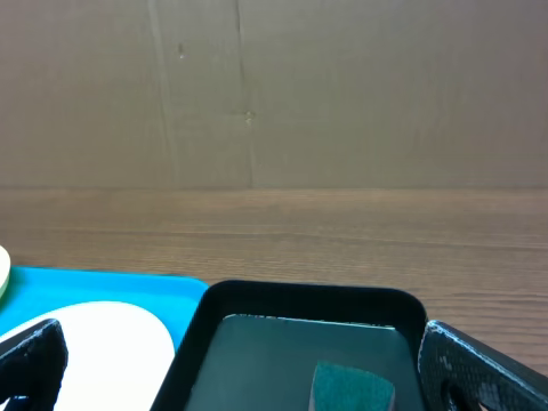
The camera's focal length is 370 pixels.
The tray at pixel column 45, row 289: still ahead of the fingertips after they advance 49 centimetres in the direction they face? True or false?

False

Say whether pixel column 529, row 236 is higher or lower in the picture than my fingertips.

Pixel column 529, row 236 is higher in the picture.

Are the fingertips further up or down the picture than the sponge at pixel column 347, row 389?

In the picture, the fingertips appear further up.

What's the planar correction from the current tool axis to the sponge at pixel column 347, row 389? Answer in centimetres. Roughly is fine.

It's 7 centimetres right and 15 centimetres down.

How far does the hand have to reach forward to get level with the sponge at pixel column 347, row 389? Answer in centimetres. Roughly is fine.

That'd be 10 centimetres.

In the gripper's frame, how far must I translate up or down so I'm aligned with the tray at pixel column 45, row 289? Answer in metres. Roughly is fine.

The gripper should go 0.20 metres down.

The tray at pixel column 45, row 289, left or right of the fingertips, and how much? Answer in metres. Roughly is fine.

Best guess: 0.24 metres left.

